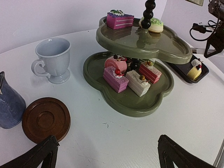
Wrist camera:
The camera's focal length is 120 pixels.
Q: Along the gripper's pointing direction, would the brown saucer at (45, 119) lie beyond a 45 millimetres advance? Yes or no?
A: Yes
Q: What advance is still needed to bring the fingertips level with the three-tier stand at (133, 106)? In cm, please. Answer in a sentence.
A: Moving straight along its axis, the tool tip reaches the level of the three-tier stand at (133, 106) after 16.0 centimetres.
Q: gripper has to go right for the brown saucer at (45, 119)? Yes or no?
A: No
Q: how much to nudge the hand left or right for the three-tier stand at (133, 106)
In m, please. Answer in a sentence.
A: The side-to-side move that centers the gripper on the three-tier stand at (133, 106) is 0.058 metres right.
